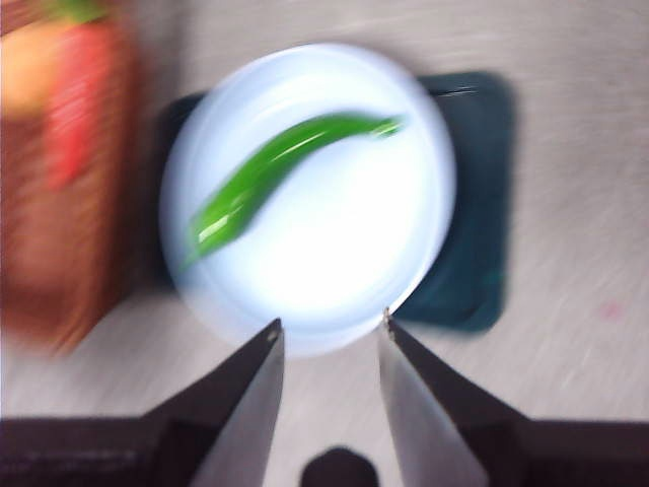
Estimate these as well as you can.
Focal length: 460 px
**Does the pepper at 226,215 come after or before the image centre in a right-to-left scan?**
after

**A puck slides from the pepper at 226,215 horizontally toward the left border of the image. Will it go over the image's central vertical line?**
no

